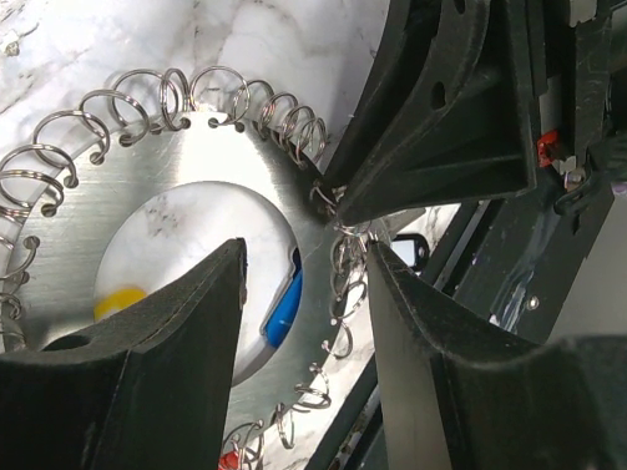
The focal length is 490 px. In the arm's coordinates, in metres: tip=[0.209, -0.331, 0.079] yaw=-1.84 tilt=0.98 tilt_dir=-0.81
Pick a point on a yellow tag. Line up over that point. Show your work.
Yellow tag: at (116, 299)
Where the gripper would land: (215, 226)
Error right in the image: about -0.040 m
Error up in the image: about -0.024 m
Image right, in the arm's axes = (cos(yaw), sin(yaw)) = (cos(-1.84), sin(-1.84)) = (-0.266, -0.964)
Image up, in the arm's axes = (-sin(yaw), cos(yaw)) = (0.964, -0.266)
Move = error right * image right + error up * image up = -0.040 * (-0.266, -0.964) + (-0.024) * (0.964, -0.266) = (-0.012, 0.045) m
New position = tip + move = (0.209, -0.331) + (-0.012, 0.045) = (0.197, -0.286) m
Length of the move = sqrt((-0.012)^2 + 0.045^2) = 0.047 m
Lined up before moving (within 0.02 m)? 0.047 >= 0.02, so no
